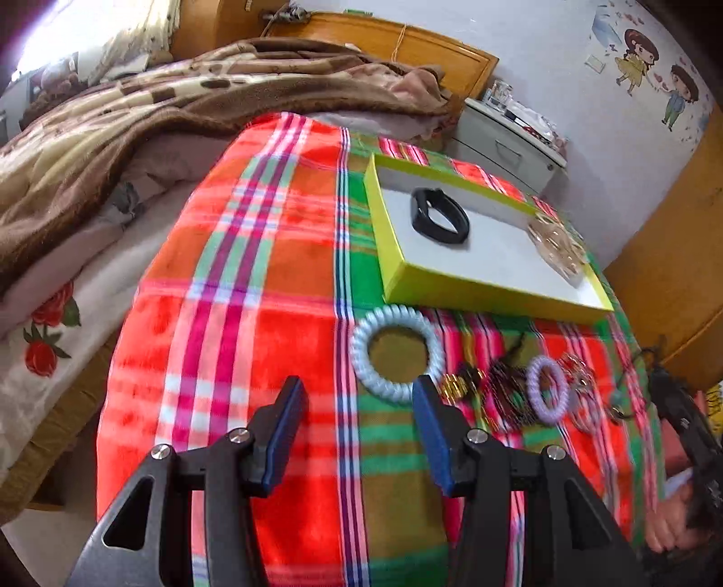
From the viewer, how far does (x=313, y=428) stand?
116mm

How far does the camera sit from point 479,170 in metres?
0.353

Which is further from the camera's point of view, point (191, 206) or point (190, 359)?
point (191, 206)

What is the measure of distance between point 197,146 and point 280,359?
1.186ft

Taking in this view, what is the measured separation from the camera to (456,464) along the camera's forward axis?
0.069 meters

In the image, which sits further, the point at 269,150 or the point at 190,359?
the point at 269,150

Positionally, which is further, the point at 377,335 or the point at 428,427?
the point at 377,335

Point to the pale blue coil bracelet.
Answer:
(397, 352)

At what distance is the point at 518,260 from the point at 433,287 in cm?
15.7

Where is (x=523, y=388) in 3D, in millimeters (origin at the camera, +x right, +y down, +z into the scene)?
(110, 51, 155)

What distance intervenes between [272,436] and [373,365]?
2.89 inches

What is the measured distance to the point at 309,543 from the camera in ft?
0.279

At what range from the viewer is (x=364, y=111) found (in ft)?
1.575

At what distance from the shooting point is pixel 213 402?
0.108 metres

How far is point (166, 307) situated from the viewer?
12.4 centimetres

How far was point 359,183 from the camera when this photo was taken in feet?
0.799

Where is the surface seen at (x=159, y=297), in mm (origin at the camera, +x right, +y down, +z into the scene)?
(-110, -7, 126)

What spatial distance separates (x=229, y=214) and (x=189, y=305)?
0.081 m
